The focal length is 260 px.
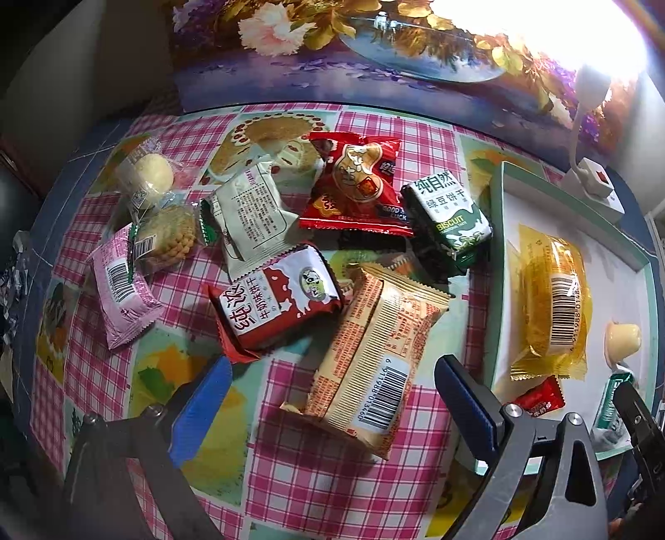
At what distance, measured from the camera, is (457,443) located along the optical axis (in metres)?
0.129

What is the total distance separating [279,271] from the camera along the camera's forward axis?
0.476 ft

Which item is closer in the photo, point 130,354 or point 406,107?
point 130,354

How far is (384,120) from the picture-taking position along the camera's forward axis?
0.220 metres

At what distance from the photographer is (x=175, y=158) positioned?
226 mm

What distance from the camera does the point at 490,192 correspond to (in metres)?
0.179

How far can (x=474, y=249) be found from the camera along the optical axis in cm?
14.9

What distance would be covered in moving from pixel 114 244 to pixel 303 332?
0.176 m

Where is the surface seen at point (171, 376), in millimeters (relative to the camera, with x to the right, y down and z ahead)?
(-117, 67, 152)

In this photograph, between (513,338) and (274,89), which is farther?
(274,89)

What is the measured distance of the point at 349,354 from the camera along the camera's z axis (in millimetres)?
123

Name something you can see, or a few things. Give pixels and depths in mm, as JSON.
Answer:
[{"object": "beige biscuit packet", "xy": [368, 353], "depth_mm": 121}, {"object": "table", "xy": [183, 305], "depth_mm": 169}]

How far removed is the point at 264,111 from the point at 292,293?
232mm

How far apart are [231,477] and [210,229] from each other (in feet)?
0.591

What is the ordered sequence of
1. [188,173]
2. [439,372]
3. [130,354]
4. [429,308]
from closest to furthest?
[439,372], [429,308], [130,354], [188,173]

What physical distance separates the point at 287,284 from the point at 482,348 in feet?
0.442

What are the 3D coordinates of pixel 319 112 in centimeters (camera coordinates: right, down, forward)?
(-1.3, -18.5, 22.8)

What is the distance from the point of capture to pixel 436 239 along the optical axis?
6.18 inches
